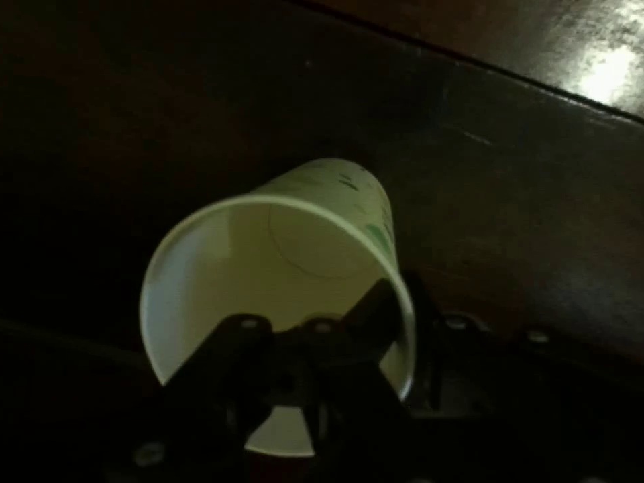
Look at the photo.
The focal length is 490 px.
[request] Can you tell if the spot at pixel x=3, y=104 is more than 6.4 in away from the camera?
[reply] yes
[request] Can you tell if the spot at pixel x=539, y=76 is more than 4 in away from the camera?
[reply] yes
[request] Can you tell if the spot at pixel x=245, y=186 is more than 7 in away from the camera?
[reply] yes
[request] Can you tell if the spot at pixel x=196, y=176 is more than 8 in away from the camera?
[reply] yes
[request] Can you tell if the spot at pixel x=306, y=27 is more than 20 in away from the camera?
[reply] no
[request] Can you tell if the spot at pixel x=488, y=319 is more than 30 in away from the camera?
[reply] no
